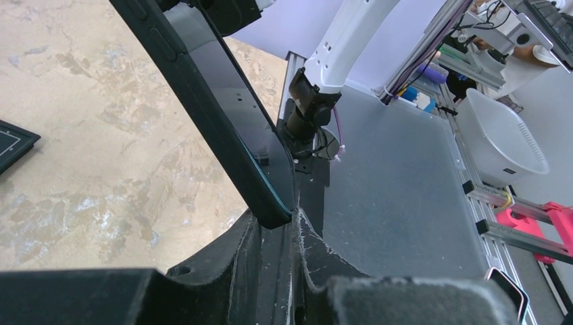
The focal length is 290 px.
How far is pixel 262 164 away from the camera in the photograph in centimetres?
12.1

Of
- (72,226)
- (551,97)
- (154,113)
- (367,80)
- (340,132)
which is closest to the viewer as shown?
(72,226)

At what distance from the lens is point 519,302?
55.7 cm

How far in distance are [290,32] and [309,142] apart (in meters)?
0.340

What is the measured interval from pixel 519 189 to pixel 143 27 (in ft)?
9.054

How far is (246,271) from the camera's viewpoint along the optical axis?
85 millimetres

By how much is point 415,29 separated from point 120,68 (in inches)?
26.48

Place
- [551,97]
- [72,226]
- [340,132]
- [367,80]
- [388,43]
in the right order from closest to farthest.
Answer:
[72,226] → [340,132] → [388,43] → [367,80] → [551,97]

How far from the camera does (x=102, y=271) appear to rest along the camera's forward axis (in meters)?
0.034

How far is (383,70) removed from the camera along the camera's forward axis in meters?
0.809

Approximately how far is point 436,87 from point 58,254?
1127 mm

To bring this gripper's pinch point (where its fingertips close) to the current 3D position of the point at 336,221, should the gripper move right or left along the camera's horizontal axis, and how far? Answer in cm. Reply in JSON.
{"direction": "right", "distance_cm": 9.0}

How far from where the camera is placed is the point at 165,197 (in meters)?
0.438

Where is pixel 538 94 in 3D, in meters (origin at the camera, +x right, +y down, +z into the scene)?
(2.064, -0.586, 2.388)

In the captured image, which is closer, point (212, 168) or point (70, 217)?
point (70, 217)

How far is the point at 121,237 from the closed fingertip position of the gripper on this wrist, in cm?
32.7

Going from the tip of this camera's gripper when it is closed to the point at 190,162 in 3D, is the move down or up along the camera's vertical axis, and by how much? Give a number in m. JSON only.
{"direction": "up", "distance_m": 0.028}

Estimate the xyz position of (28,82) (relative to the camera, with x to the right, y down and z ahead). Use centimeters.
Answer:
(-41.8, -13.0, 45.7)

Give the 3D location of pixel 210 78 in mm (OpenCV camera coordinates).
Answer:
(-31, -34, 113)

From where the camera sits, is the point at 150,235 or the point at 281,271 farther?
the point at 281,271

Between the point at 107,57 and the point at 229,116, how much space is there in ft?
1.899

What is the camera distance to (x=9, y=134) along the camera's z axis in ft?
1.256

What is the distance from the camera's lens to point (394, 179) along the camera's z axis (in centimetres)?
65.7

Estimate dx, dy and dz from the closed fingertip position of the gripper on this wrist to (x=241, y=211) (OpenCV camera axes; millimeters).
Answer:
(-72, 51, 324)

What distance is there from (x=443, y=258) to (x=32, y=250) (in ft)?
2.161

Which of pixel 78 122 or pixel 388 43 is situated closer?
pixel 78 122

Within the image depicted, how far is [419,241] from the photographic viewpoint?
0.578 m
